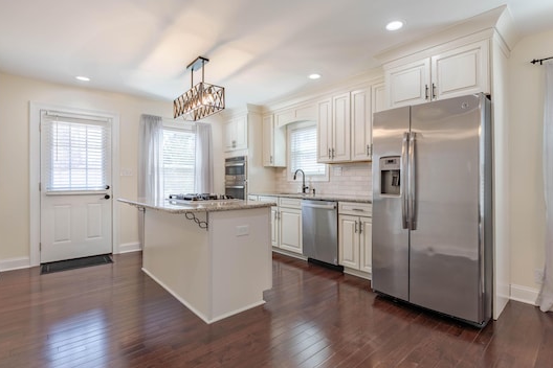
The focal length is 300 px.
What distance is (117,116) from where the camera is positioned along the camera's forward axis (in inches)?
191

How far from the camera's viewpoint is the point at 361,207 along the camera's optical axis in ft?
11.2

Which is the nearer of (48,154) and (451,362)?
(451,362)

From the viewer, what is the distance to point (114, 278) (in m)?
3.61

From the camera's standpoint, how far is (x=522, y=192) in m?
2.67

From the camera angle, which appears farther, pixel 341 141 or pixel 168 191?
pixel 168 191

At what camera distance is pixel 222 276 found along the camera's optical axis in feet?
8.34

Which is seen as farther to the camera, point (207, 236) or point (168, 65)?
point (168, 65)

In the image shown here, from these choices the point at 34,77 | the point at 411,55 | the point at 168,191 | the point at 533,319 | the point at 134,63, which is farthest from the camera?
the point at 168,191

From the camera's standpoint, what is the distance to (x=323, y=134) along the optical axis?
4256 millimetres

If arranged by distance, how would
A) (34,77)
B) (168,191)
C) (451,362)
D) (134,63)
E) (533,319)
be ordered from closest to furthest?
1. (451,362)
2. (533,319)
3. (134,63)
4. (34,77)
5. (168,191)

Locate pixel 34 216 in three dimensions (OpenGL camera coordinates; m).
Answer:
(-3.24, -0.46, -4.25)

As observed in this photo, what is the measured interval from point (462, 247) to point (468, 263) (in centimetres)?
14

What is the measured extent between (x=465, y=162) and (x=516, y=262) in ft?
4.27

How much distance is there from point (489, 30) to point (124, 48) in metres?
3.36

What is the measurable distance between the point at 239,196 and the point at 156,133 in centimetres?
169

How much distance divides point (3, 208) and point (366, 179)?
4.71 metres

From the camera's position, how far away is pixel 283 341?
2128mm

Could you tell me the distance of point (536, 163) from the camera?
260 centimetres

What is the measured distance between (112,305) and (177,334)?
3.10 feet

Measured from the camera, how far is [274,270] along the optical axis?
383cm

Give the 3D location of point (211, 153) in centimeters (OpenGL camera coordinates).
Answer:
(-118, 55, -562)

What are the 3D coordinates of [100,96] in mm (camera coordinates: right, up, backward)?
(-2612, 1290, -4739)
